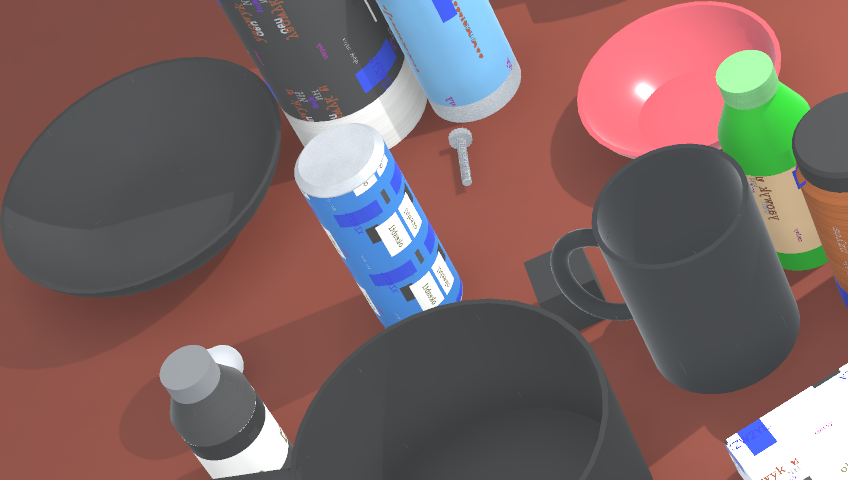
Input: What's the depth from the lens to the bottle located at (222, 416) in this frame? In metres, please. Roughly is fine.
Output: 1.3 metres
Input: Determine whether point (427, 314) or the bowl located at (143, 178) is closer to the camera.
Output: Point (427, 314)
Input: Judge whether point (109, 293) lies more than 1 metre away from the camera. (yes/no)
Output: Yes
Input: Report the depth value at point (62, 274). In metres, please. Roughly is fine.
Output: 1.5 metres
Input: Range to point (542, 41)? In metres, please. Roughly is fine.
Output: 1.5 metres
